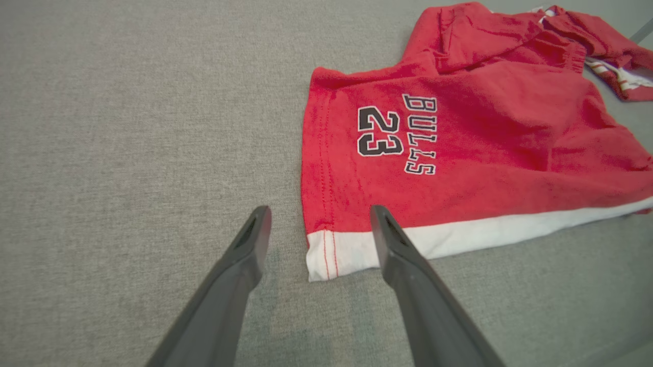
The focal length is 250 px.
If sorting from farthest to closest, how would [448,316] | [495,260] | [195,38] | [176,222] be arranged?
1. [195,38]
2. [495,260]
3. [176,222]
4. [448,316]

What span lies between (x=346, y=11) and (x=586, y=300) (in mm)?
352

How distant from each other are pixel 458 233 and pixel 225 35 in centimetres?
25.1

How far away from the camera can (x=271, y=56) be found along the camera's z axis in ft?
0.696

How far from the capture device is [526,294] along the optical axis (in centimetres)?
17.2

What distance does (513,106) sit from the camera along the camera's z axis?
0.582 ft

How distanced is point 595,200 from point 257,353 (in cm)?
25.1

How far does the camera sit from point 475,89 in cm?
17.1

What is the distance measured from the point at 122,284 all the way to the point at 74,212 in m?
0.051

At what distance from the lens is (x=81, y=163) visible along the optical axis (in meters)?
0.145

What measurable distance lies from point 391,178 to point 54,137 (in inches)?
8.55

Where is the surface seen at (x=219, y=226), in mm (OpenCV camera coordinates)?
(-62, 18, 145)

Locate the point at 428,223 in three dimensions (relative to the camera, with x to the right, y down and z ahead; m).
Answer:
(0.066, 0.019, 0.161)

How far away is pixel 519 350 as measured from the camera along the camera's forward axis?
15.7 centimetres

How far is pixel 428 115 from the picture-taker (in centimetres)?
18.0

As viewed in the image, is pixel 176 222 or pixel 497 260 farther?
pixel 497 260

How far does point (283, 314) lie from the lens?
0.136 metres

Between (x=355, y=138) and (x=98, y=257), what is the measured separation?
165 mm

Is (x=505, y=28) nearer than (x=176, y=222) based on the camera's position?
No

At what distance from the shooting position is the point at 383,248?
0.085 m

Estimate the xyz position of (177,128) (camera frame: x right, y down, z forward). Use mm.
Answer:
(-99, -44, 165)

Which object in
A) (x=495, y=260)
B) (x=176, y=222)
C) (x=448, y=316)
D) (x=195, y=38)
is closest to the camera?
(x=448, y=316)
